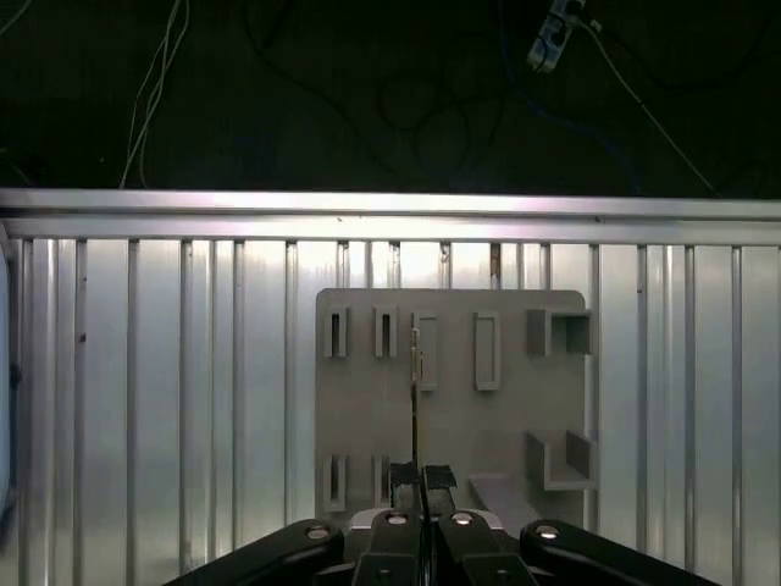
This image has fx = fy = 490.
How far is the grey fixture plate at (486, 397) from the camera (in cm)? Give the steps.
True size ≈ 20.6 cm
Opposite edges: (316, 405), (584, 407)
Size in pixels = √((584 − 316)² + (407 − 405)²) = 268 px
Distance from the camera = focal length × true size ÷ size in pixels = 490 × 20.6 ÷ 268 = 37.7 cm
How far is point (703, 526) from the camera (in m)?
0.38
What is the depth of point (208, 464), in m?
0.37
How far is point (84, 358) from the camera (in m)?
0.37
